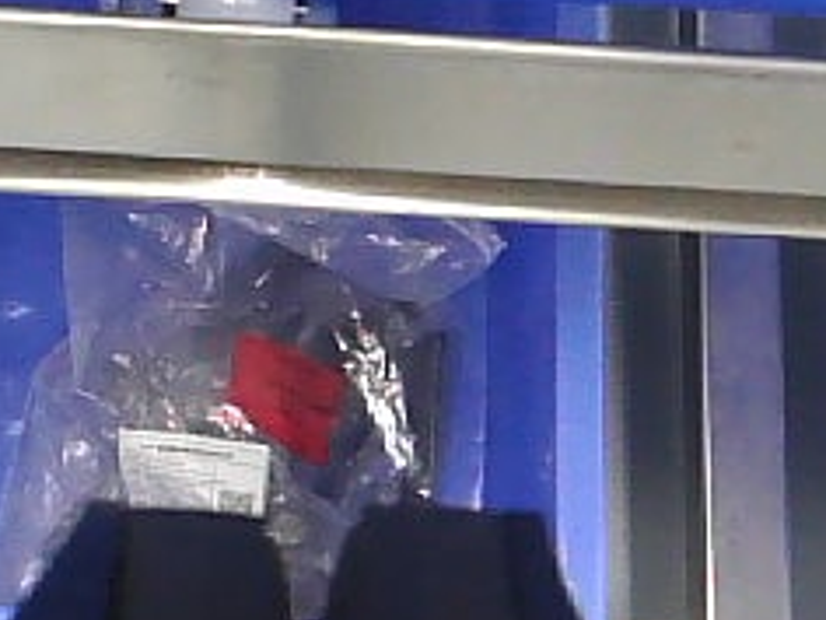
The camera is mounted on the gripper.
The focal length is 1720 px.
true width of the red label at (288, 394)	6 cm.
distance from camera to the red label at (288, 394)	78 cm.
